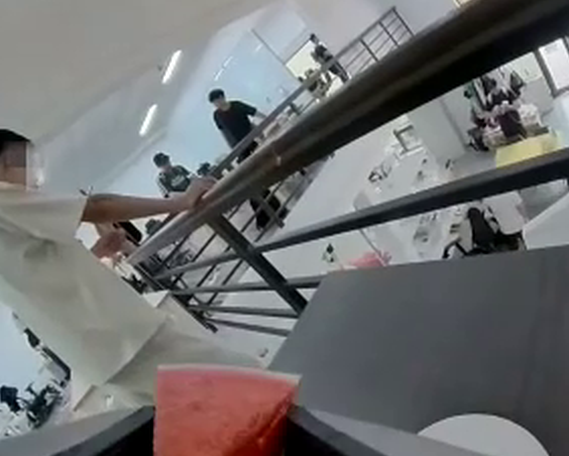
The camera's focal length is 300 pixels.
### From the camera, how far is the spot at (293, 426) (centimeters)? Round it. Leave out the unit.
9

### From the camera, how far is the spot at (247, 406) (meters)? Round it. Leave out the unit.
0.09

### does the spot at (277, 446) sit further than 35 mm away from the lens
Yes

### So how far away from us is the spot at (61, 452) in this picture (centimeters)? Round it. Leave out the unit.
5

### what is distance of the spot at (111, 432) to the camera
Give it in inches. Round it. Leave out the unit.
3

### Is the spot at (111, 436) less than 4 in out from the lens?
Yes

